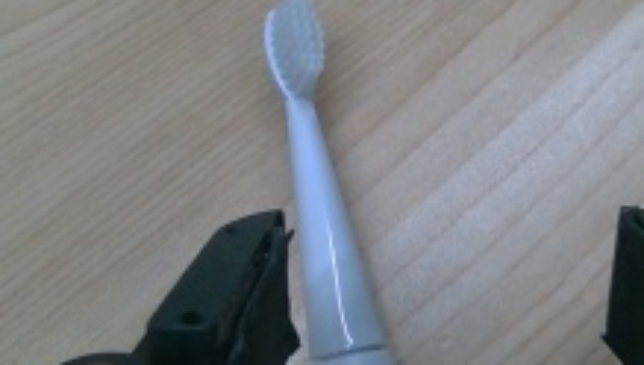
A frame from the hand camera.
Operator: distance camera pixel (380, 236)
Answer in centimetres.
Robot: Depth: 14.7 cm.
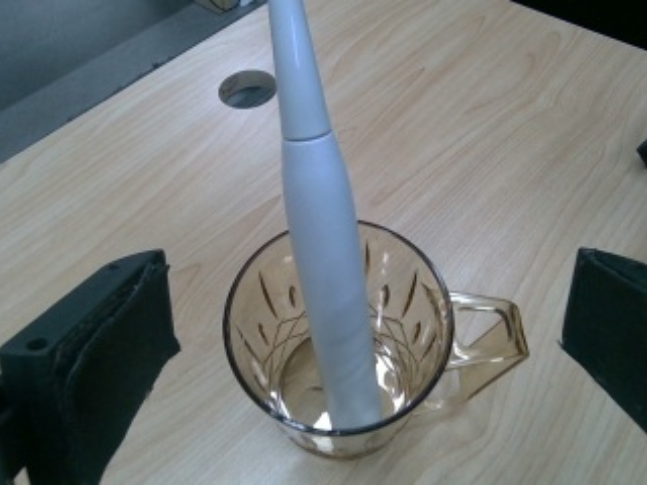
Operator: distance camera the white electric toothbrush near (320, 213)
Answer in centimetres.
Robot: Depth: 13.8 cm.
